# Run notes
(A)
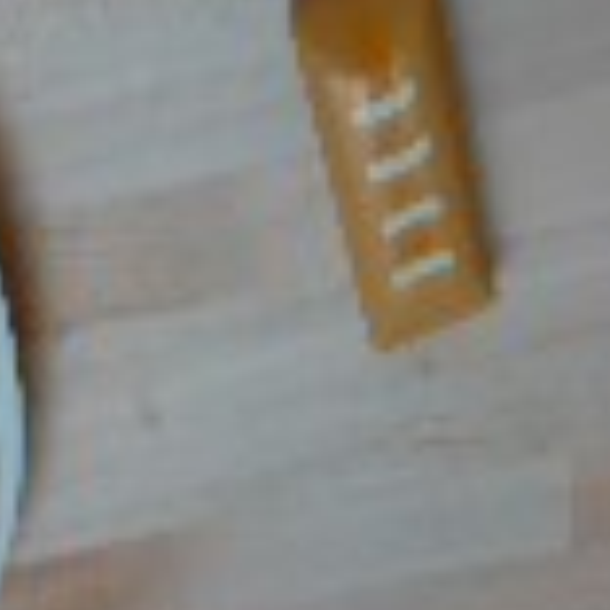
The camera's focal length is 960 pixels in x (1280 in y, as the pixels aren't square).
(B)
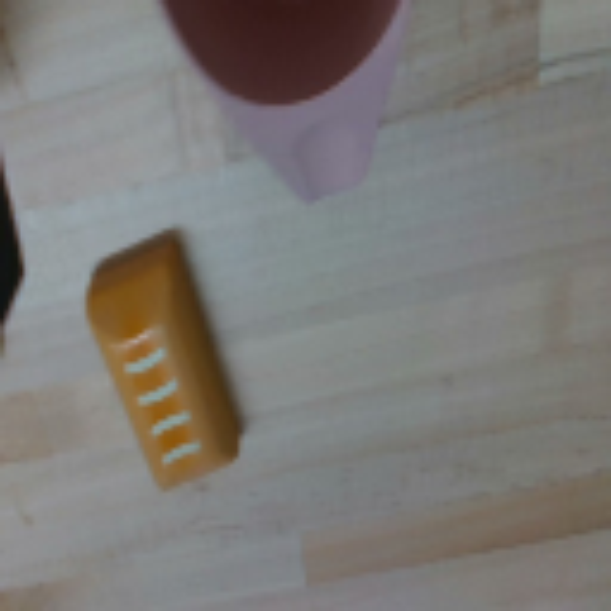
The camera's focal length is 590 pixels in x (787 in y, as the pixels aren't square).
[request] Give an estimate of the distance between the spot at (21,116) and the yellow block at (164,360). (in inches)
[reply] ~4.0 in
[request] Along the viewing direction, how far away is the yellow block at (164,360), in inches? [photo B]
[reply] ~10.9 in
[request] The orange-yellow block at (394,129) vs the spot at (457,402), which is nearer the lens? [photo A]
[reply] the orange-yellow block at (394,129)
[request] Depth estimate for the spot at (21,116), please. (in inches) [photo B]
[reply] ~10.3 in
